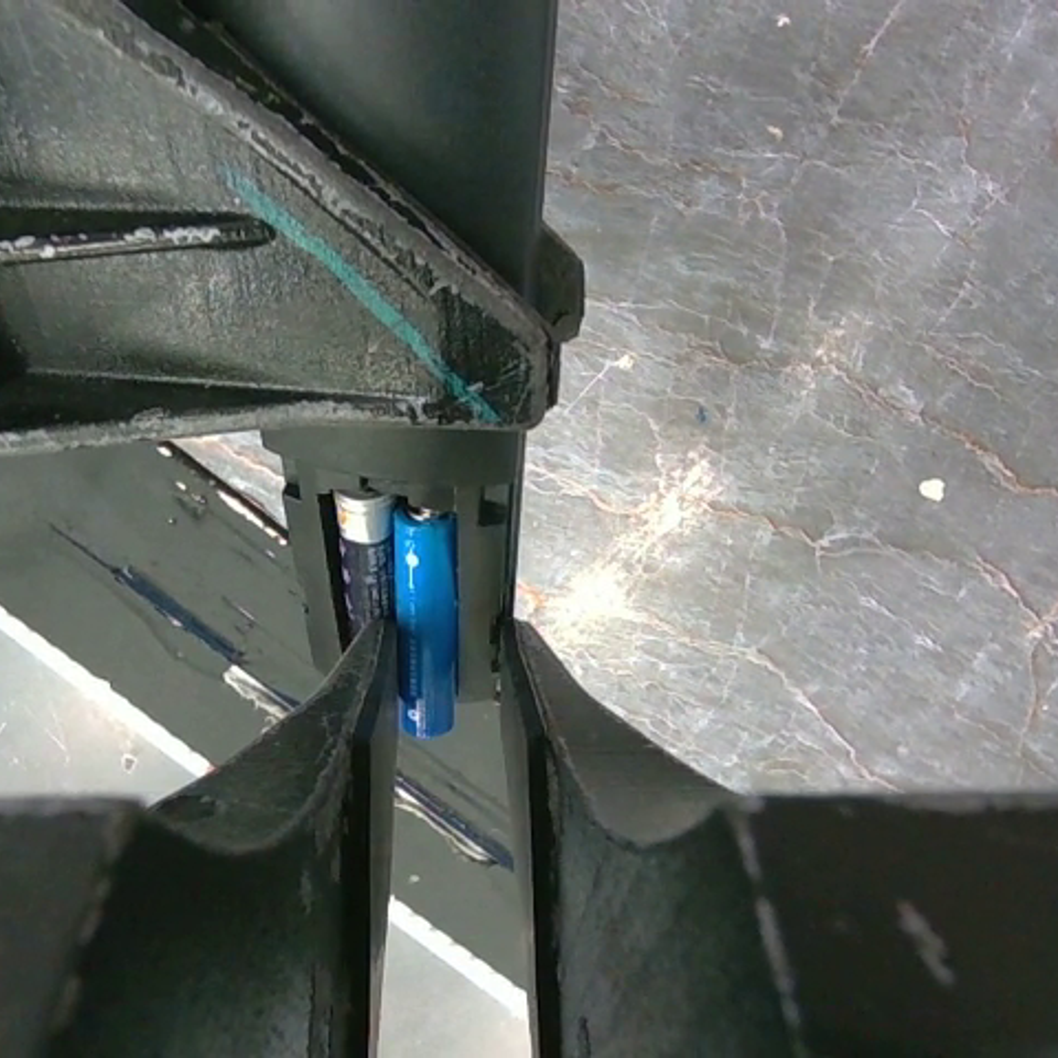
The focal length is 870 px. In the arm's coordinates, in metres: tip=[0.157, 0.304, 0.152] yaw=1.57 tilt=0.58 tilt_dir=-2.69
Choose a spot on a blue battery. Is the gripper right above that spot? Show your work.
Blue battery: at (428, 618)
Going straight down, the gripper lands at: (448, 635)
Error right in the picture ≈ 0.000 m
Error up in the picture ≈ 0.008 m
Picture right, in the arm's axes = (cos(yaw), sin(yaw)) = (cos(1.57), sin(1.57)) = (0.001, 1.000)
Picture up, in the arm's axes = (-sin(yaw), cos(yaw)) = (-1.000, 0.001)
Move = error right · picture right + error up · picture up = 0.000 · (0.001, 1.000) + 0.008 · (-1.000, 0.001) = (-0.008, 0.000) m
New position = tip + move = (0.157, 0.304) + (-0.008, 0.000) = (0.149, 0.304) m
Length of the move = √((-0.008)² + 0.000²) = 0.008 m
Lined up (within 0.02 m)? 0.008 < 0.02, so yes
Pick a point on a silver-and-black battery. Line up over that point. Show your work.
Silver-and-black battery: at (364, 512)
Going straight down, the gripper lands at: (448, 635)
Error right in the picture ≈ -0.008 m
Error up in the picture ≈ 0.027 m
Picture right, in the arm's axes = (cos(yaw), sin(yaw)) = (cos(1.57), sin(1.57)) = (0.001, 1.000)
Picture up, in the arm's axes = (-sin(yaw), cos(yaw)) = (-1.000, 0.001)
Move = error right · picture right + error up · picture up = -0.008 · (0.001, 1.000) + 0.027 · (-1.000, 0.001) = (-0.027, -0.008) m
New position = tip + move = (0.157, 0.304) + (-0.027, -0.008) = (0.130, 0.296) m
Length of the move = √((-0.027)² + (-0.008)²) = 0.028 m
Lined up before the move (within 0.02 m)? 0.028 ≥ 0.02, so no
